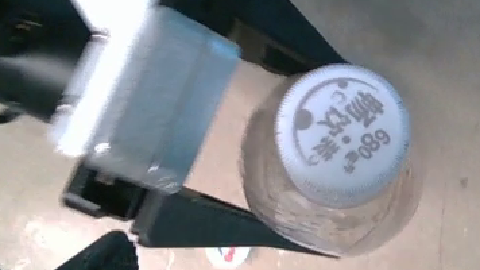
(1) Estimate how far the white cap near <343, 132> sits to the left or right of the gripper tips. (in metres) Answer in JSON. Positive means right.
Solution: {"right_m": 0.006}
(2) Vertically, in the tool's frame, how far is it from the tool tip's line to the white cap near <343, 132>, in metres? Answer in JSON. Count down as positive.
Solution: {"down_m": -0.011}
